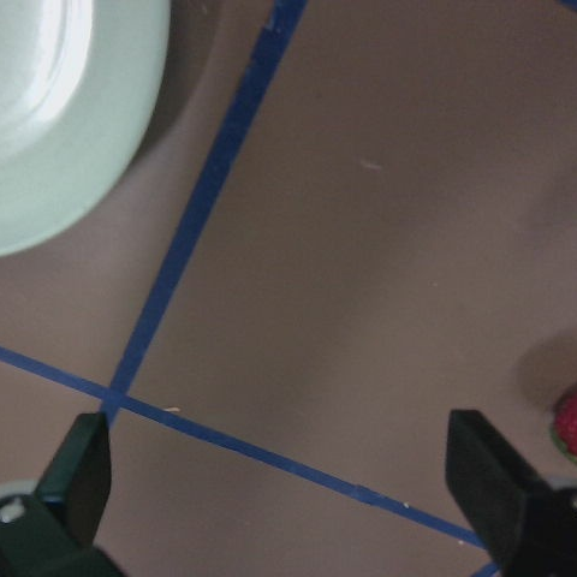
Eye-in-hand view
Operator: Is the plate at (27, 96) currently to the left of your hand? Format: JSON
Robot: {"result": true}
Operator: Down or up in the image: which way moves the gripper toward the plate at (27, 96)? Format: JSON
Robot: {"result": "up"}
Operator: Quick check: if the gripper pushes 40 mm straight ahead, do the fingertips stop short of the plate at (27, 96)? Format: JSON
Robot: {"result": true}
